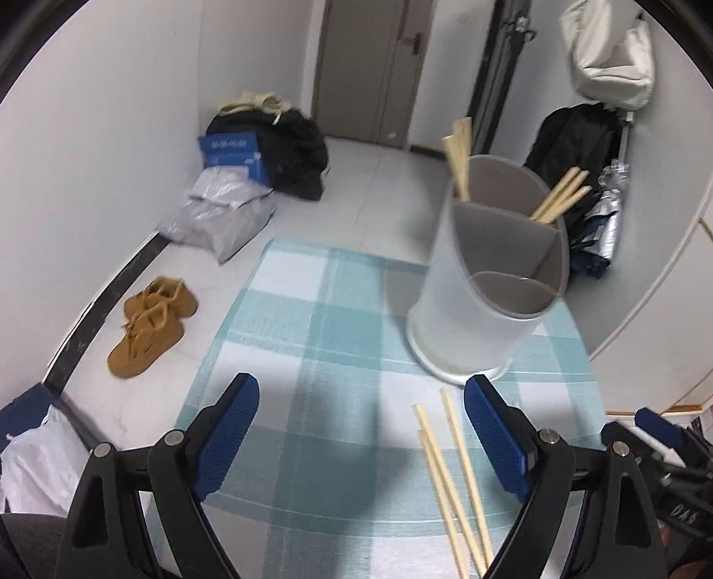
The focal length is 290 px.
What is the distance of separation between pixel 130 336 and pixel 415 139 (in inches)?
95.44

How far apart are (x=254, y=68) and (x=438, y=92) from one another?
144.7cm

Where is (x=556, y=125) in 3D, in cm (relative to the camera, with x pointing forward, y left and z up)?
(39.5, -39.4, 33.3)

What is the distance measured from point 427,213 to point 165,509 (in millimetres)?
1513

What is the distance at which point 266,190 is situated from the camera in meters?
1.141

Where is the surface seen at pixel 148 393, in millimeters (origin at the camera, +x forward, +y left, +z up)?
(560, 542, -261)

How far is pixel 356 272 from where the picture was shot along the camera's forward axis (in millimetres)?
343

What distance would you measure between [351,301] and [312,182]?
110.1cm

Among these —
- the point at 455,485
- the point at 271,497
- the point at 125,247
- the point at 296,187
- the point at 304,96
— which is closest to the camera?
the point at 271,497

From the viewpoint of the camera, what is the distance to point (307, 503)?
15.6cm

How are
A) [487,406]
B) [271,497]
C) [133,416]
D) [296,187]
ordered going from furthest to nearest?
[296,187]
[133,416]
[271,497]
[487,406]

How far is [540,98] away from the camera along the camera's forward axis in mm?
640

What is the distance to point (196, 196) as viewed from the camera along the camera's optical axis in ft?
3.356

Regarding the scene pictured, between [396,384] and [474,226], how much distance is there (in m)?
0.149

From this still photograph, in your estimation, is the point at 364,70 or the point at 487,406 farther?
the point at 364,70

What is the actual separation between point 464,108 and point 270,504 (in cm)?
257.5

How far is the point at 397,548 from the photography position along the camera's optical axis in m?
0.136

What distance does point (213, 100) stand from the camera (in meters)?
0.980

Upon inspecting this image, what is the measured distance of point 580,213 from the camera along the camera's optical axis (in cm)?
38.2

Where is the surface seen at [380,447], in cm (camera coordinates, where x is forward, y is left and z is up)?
(19.7, -1.8, -12.2)

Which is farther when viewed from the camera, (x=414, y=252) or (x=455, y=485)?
(x=414, y=252)

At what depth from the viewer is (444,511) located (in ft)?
0.517

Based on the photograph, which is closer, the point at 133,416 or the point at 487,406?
the point at 487,406
